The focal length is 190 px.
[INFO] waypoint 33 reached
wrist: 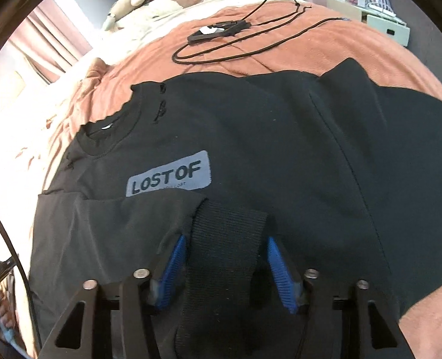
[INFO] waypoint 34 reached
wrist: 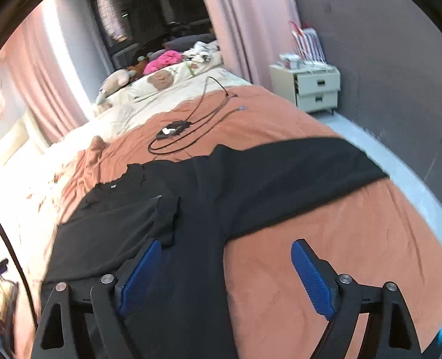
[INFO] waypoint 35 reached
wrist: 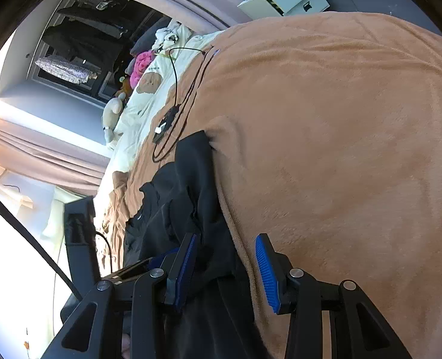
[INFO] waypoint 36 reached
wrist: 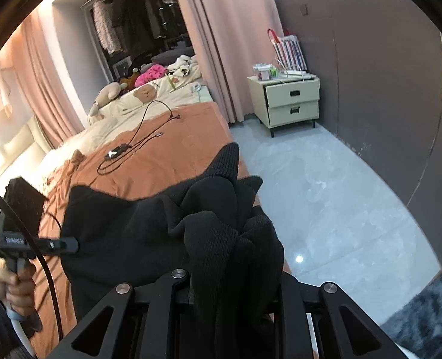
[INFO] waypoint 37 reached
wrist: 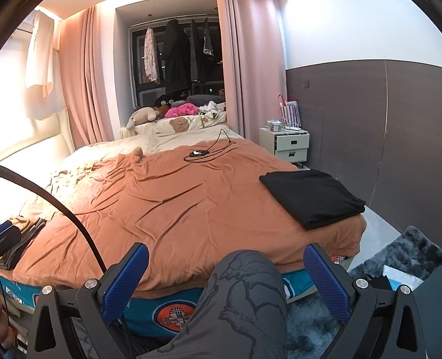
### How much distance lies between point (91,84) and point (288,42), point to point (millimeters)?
2310

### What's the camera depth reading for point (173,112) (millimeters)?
2077

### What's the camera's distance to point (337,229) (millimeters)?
455

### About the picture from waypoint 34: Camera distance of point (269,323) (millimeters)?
172

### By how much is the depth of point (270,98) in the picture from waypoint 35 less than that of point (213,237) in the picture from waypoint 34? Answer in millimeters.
65

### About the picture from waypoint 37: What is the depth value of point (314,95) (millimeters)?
1567

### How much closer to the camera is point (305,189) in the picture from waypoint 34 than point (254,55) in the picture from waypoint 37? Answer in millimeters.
1631

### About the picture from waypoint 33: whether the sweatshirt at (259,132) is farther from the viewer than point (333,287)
yes

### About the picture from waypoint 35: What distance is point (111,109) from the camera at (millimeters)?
1267

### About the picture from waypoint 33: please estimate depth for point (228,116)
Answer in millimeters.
171

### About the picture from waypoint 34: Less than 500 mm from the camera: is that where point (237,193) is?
yes

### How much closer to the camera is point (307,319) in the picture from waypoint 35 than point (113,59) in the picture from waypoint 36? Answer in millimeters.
1806

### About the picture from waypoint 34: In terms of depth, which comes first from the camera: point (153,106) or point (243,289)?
point (243,289)

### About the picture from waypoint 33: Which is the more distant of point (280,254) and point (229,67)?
point (229,67)

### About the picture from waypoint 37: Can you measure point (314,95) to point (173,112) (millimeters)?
1555

